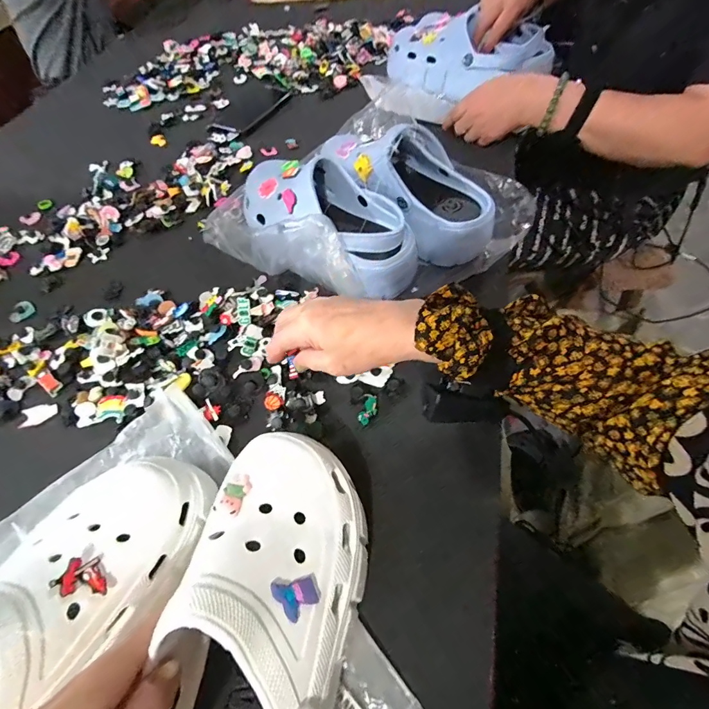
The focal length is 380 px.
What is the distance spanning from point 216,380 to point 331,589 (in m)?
0.235

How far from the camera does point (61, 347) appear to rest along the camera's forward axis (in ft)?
1.418

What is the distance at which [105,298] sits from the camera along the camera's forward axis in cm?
47.4

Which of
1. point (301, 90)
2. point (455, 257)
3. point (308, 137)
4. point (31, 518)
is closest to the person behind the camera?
point (31, 518)

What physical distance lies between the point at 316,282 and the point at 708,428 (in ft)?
1.199

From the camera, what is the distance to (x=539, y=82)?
535 mm

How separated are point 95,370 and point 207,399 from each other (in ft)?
0.446

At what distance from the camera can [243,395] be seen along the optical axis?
39.4 centimetres

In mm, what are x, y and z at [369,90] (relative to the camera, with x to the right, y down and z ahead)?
(25, -440, 637)

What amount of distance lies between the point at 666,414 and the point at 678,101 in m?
0.493

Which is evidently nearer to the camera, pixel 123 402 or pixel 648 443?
pixel 648 443

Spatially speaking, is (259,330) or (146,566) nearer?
(146,566)

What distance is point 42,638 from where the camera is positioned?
0.211 meters

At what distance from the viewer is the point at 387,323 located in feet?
0.956

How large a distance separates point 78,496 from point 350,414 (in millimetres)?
226

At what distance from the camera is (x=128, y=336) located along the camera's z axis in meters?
0.426

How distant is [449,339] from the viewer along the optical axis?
28.5cm

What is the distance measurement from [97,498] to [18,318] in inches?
13.09

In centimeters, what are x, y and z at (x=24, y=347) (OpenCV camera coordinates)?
(-37.0, -0.8, 42.7)

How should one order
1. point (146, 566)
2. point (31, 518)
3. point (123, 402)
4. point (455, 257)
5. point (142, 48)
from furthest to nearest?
point (142, 48) → point (455, 257) → point (123, 402) → point (31, 518) → point (146, 566)

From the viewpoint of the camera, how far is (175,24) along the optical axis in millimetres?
1079

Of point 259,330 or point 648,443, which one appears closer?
point 648,443

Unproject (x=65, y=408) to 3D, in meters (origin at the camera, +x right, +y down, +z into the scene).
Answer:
(-0.299, 0.056, 0.395)
